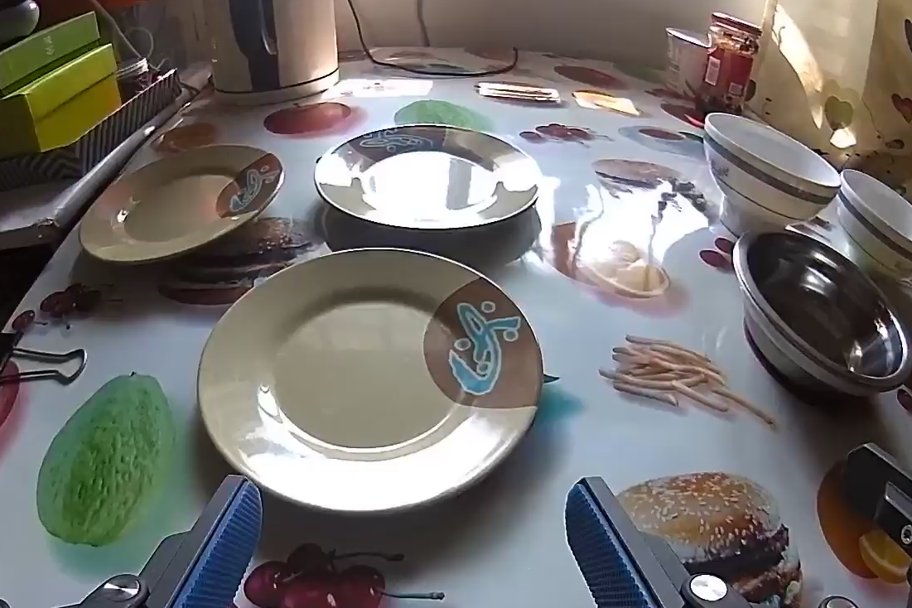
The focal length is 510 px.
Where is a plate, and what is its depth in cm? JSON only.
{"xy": [369, 381], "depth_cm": 22.0}
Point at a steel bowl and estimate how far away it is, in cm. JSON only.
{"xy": [819, 321], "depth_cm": 23.8}
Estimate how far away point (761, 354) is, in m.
0.23
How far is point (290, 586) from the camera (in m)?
0.16
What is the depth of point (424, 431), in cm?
20.2
